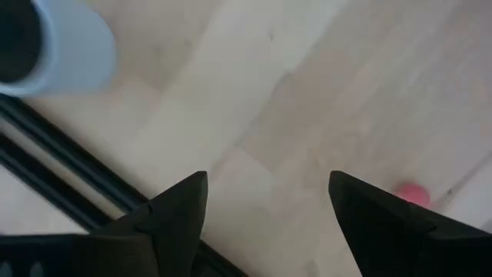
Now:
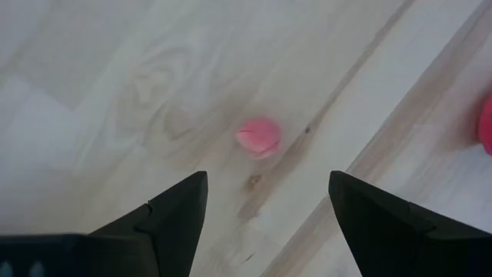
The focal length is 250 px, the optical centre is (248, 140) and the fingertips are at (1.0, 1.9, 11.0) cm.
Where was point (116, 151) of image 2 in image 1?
[300, 200]
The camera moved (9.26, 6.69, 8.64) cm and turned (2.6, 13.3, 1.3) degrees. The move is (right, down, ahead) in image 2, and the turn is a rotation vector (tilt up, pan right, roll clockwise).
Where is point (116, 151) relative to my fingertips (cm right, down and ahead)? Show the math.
Match in image 1: (300, 200)
Lens distortion: small
Without the rotation = (300, 200) rotated by (-2.6, -13.3, -1.3) degrees = (243, 210)
Shift in x = 243 − 116 = 127 px
Pixels from centre = 243 − 248 = -5 px
Depth = (focal length × move right − pixels from centre × move ahead) / shift = (250 × 9.26 − (-5) × 8.64) / 127 = (2315 − (-43.2)) / 127 = 2358.2 / 127 = 18.6 cm
Right of the camera = (x − centre x) × depth / focal length = (116 − 248) × 18.6 / 250 = -9.8 cm
Down from the camera = (y − centre y) × depth / focal length = (151 − 140) × 18.6 / 250 = 0.8 cm
Offset = (right, down, depth) − fingertips = (-9.8, 0.8, 18.6) − (1.0, 1.9, 11.0) = (-10.8, -1.1, 7.6) cm
If I closed now, would that point be between the fingertips? no
